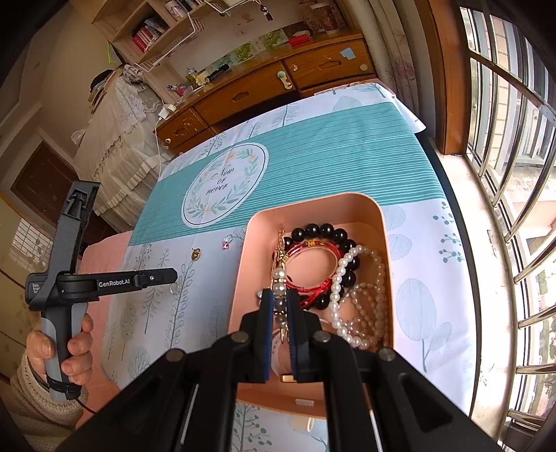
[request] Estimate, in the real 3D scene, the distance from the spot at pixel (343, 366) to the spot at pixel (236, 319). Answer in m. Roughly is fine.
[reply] 0.13 meters
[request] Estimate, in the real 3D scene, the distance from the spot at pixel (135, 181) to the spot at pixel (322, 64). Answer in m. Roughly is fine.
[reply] 1.37 meters
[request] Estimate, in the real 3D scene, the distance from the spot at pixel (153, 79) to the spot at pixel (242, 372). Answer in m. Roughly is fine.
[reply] 1.56 meters
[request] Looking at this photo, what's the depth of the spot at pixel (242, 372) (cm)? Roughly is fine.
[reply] 7 centimeters
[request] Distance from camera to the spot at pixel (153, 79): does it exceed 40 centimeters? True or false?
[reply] true
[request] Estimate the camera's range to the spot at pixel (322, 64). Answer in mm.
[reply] 602 millimeters
